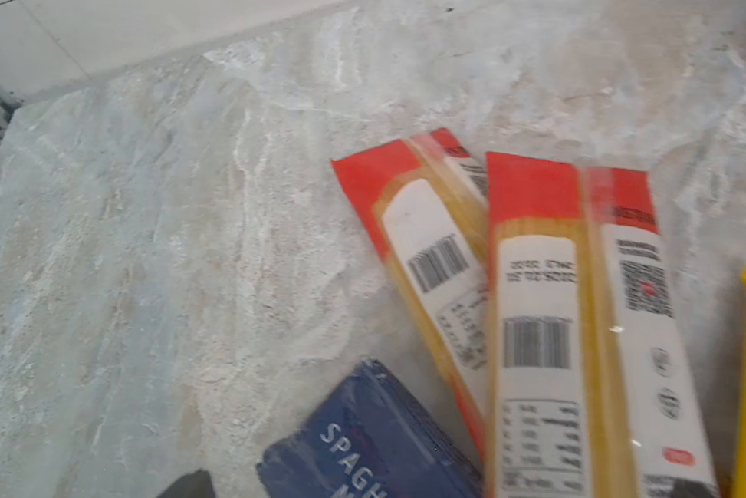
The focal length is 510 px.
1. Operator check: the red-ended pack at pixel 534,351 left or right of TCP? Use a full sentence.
To line up with the red-ended pack at pixel 534,351, the gripper must shift right.
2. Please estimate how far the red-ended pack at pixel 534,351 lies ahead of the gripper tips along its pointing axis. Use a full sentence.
Along the gripper's pointing direction, the red-ended pack at pixel 534,351 lies ahead of the fingertips by 101 mm.
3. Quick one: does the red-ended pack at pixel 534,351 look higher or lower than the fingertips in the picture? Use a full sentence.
In the picture, the red-ended pack at pixel 534,351 appears higher than the fingertips.
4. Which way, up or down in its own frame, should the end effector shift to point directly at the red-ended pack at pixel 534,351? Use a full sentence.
For pointing at the red-ended pack at pixel 534,351, the required vertical shift in gripper coordinates is down.
